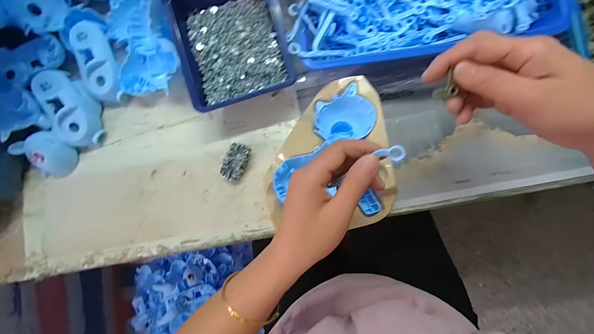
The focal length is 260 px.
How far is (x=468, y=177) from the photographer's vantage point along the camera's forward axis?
1.146ft

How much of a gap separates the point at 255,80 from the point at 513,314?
3.929ft

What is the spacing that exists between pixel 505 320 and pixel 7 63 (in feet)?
4.862

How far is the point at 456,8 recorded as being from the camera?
299 millimetres

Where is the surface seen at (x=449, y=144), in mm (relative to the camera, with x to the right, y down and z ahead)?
(203, -30, 341)

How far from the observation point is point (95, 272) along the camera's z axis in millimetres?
1024

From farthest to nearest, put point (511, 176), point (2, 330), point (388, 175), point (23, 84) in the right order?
point (2, 330)
point (23, 84)
point (511, 176)
point (388, 175)

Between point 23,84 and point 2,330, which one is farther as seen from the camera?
point 2,330

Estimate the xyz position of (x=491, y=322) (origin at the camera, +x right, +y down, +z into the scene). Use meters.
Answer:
(0.702, 0.563, 0.927)

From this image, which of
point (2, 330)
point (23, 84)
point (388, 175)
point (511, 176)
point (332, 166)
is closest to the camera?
point (332, 166)

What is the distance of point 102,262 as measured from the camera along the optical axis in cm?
39.4

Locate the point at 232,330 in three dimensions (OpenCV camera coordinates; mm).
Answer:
(-60, 151, 238)

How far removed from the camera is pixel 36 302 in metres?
0.833

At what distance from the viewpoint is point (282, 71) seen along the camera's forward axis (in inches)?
13.66

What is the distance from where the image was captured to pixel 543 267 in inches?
35.54

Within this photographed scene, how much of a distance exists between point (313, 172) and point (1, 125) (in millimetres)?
479

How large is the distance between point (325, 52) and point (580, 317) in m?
1.269

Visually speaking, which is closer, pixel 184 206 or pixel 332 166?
pixel 332 166

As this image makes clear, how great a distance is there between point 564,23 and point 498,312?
104.8 cm

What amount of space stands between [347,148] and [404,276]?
37.9 centimetres

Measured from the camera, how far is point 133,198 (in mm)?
400

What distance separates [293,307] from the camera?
412 millimetres
